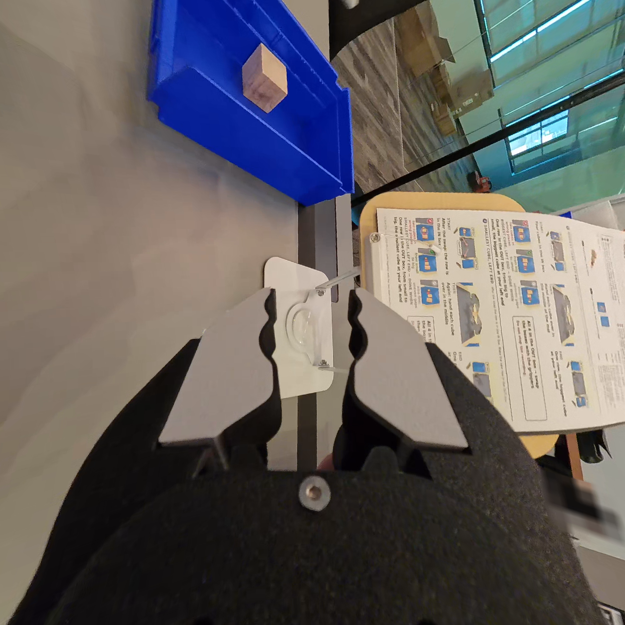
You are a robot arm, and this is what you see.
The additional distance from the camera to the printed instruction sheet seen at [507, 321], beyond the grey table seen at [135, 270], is 5.0 cm.
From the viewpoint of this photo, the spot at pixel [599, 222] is 110.1 cm away.
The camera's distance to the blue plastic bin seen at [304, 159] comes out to 37.0 cm.
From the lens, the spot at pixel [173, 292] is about 30.9 cm away.
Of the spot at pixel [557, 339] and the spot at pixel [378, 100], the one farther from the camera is the spot at pixel [378, 100].
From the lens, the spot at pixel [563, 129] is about 434.5 cm away.
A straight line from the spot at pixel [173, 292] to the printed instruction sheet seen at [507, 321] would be 41.3 cm long.
